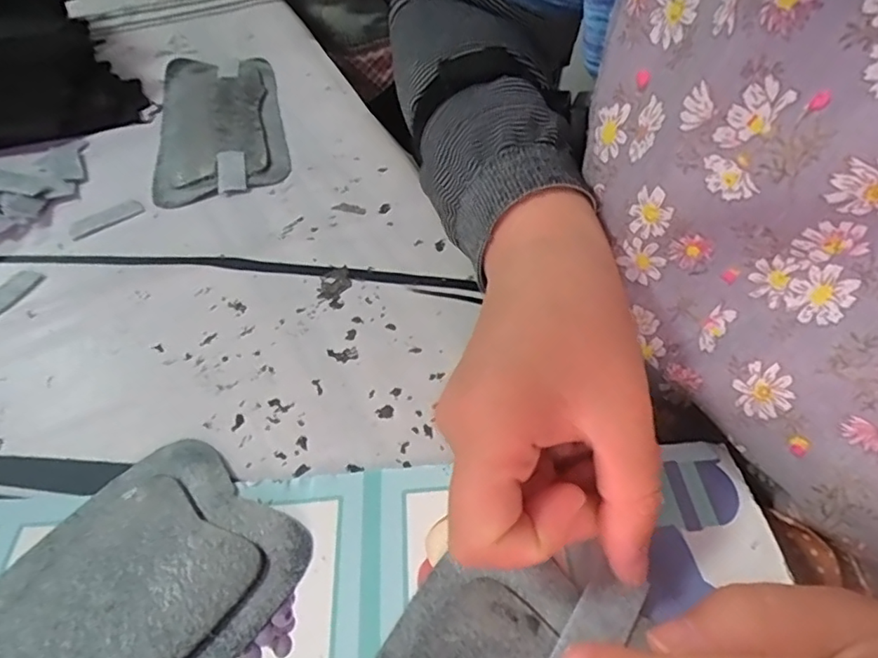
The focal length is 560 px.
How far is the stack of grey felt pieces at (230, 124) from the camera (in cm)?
47.3
